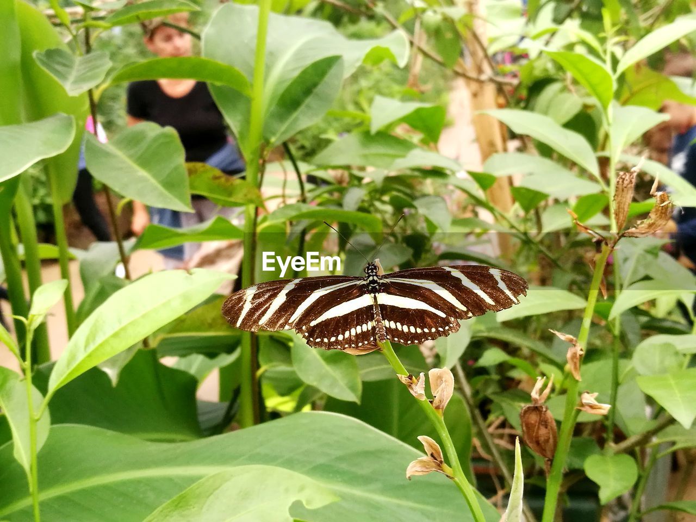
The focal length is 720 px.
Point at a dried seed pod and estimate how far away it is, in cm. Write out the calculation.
Location: (623, 197)
Opposite edges: (619, 230), (627, 172)
Span in pixels = sqrt((627 - 619)^2 + (230 - 172)^2) = 59 px
True span ≈ 1.6 cm
Distance = focal length * true span / span in pixels = 720 * 1.6 / 59 = 19.5 cm
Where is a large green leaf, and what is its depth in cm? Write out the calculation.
Location: (132, 318)
Opposite edges: (49, 380), (210, 270)
Span in pixels = sqrt((210 - 49)^2 + (380 - 270)^2) = 195 px
True span ≈ 6.2 cm
Distance = focal length * true span / span in pixels = 720 * 6.2 / 195 = 22.9 cm
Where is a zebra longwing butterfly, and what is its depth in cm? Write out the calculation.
Location: (374, 305)
Opposite edges: (226, 316), (524, 293)
Span in pixels = sqrt((524 - 226)^2 + (316 - 293)^2) = 299 px
True span ≈ 8.2 cm
Distance = focal length * true span / span in pixels = 720 * 8.2 / 299 = 19.7 cm
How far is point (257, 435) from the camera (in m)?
0.28
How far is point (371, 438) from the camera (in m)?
0.27
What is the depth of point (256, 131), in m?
0.34
